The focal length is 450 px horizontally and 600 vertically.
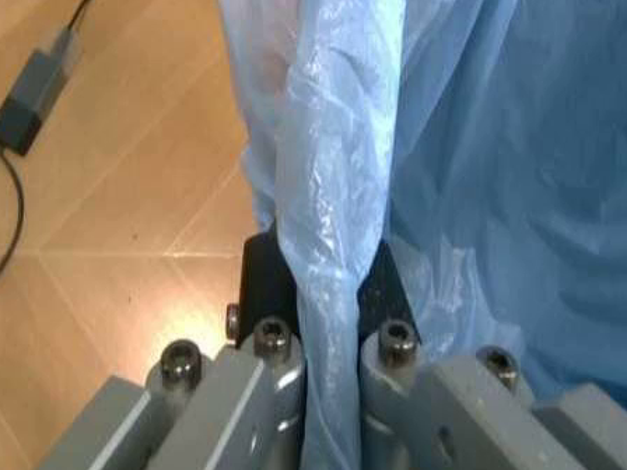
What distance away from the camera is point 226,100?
2.434 ft

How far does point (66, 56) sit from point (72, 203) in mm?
192

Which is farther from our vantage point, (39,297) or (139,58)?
(139,58)

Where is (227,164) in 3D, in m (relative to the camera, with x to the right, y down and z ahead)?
(-0.137, -0.085, 0.714)

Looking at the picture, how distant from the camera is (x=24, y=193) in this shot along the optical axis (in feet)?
2.168

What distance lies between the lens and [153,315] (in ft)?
2.119

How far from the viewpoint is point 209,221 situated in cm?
68.9

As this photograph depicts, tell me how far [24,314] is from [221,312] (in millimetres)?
286

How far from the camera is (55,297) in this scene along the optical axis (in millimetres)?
633

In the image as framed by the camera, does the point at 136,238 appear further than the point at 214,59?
No

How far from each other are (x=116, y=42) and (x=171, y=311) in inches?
14.30

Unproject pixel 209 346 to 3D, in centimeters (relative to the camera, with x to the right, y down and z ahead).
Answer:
(-14.9, 11.9, 64.4)

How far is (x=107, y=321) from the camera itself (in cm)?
63.5

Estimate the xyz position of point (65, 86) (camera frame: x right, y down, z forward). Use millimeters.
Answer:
(-410, -185, 711)

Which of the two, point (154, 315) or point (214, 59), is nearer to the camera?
point (154, 315)

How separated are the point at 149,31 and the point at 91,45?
0.098 m

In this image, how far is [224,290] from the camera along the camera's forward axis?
66.7 cm

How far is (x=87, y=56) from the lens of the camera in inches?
28.59

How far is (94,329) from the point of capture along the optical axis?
0.630 metres

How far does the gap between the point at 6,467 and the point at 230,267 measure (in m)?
0.363

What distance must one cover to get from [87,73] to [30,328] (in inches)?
12.62
